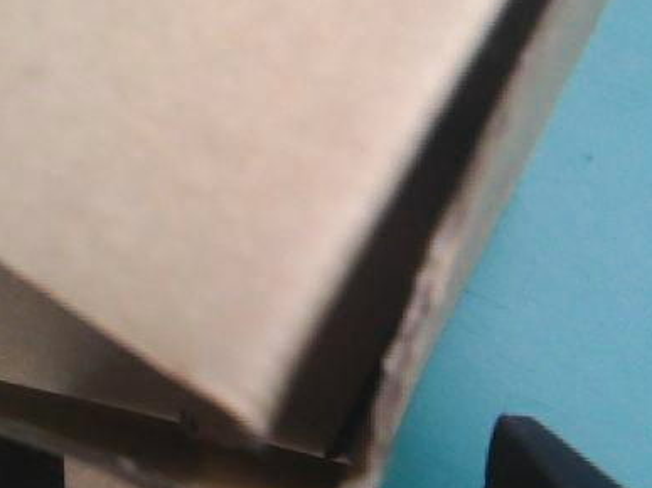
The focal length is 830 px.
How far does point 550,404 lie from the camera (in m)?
0.249

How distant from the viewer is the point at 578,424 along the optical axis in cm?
24.8

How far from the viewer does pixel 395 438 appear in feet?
0.805

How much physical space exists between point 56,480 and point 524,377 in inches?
6.57

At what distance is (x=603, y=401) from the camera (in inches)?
9.78

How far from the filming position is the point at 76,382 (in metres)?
0.259

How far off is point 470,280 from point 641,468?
0.231 feet

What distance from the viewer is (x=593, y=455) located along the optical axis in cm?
24.6

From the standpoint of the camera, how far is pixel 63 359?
0.261 m

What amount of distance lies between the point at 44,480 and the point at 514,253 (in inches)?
7.06

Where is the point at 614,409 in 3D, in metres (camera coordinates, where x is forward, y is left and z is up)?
(0.248, -0.083, -0.048)

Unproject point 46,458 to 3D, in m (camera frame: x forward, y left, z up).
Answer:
(0.110, 0.038, -0.029)

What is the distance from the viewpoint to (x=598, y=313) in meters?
0.253

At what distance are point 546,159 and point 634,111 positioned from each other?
3.0 cm

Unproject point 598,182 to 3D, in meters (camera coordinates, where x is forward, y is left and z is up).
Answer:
(0.260, -0.082, 0.019)

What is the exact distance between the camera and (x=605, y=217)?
0.258m

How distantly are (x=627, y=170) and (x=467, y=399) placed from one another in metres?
0.085
